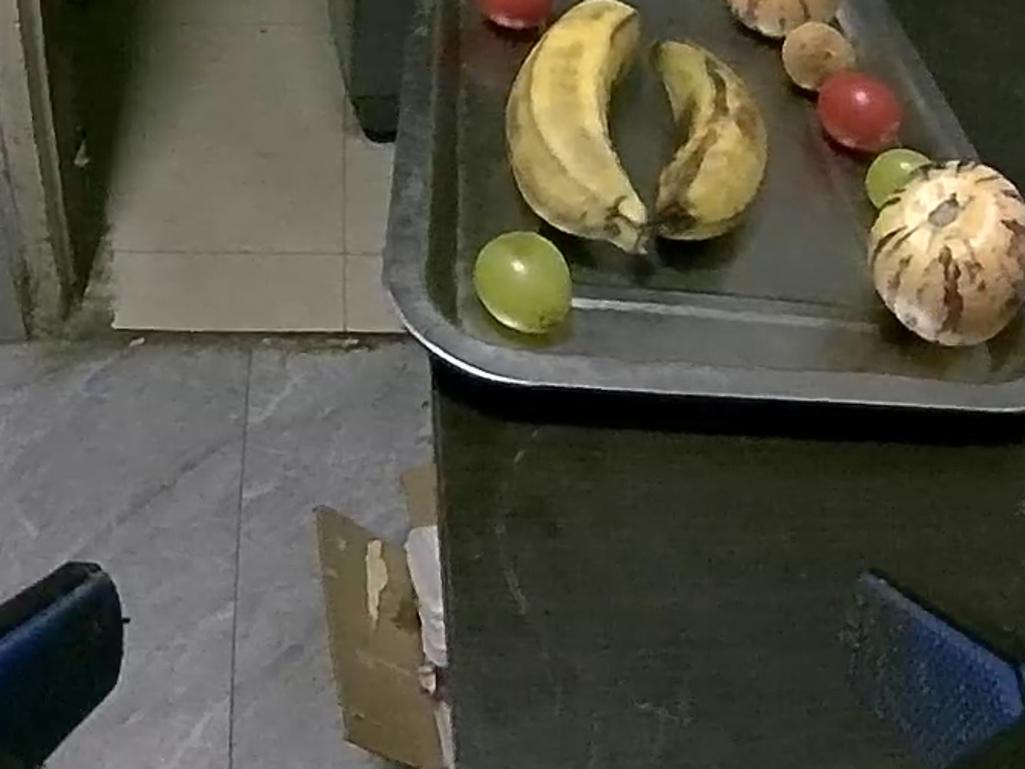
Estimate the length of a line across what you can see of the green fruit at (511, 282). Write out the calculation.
Real size ≈ 2.7 cm
Opposite edges: (474, 282), (571, 282)
Size in pixels = 571 - 474 = 97 px
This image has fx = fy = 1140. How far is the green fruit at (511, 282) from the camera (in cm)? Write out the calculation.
Depth = focal length * real size / size in pixels = 1140 * 2.7 / 97 = 31.7 cm
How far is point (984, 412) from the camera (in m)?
0.299
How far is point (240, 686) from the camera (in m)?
1.032
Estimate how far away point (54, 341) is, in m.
1.333
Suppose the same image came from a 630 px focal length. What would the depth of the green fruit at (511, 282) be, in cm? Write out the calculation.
Depth = focal length * real size / size in pixels = 630 * 2.7 / 97 = 17.5 cm
